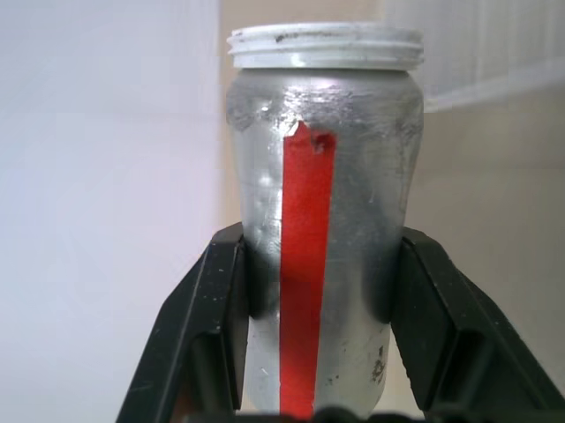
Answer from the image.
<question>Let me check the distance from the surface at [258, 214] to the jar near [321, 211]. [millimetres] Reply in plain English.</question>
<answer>The segment joining the surface at [258, 214] and the jar near [321, 211] has a length of 14 mm.</answer>
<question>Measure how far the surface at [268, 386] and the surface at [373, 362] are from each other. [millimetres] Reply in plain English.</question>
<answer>The surface at [373, 362] lies at a distance from the surface at [268, 386] of about 29 mm.</answer>
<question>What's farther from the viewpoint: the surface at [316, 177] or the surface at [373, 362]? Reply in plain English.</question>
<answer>Of the surface at [316, 177] and the surface at [373, 362], the one with the larger depth is the surface at [373, 362].</answer>
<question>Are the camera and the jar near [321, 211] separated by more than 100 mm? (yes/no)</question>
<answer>no</answer>
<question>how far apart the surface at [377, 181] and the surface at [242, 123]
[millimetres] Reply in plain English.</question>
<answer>The surface at [377, 181] and the surface at [242, 123] sit about 29 mm from each other.</answer>
